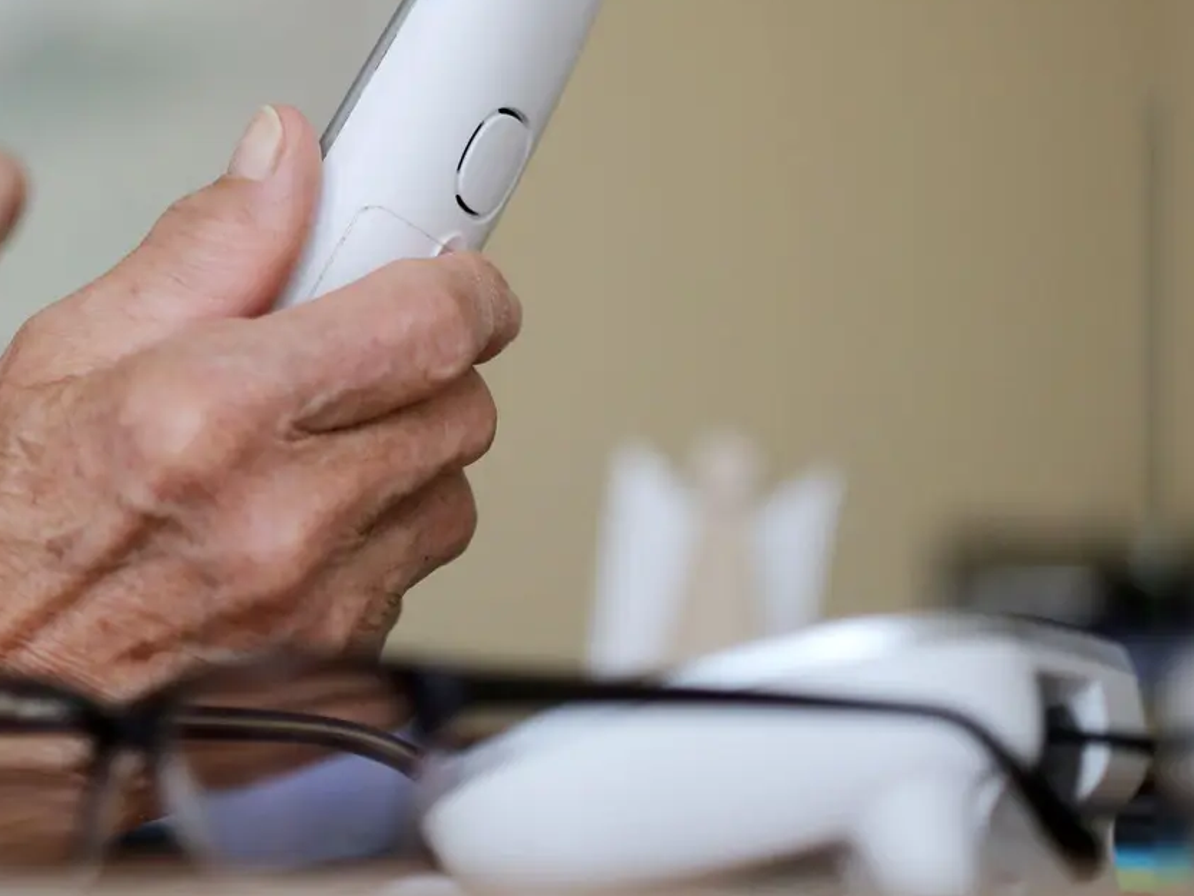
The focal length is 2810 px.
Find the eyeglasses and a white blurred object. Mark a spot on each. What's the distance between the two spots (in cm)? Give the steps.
Eyeglasses: at (305, 759), depth ≈ 55.1 cm
White blurred object: at (806, 766), depth ≈ 51.1 cm
Offset in the image plane ≈ 9.1 cm
Depth offset = 55.1 - 51.1 = 4.0 cm
Distance = √(offset in the image plane² + depth offset²) = √(9.1² + 4.0²) = 9.9 cm
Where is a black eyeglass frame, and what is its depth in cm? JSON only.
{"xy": [440, 713], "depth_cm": 53.7}
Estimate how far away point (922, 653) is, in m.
0.534
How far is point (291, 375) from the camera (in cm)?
82.0
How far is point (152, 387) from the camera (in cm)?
81.6
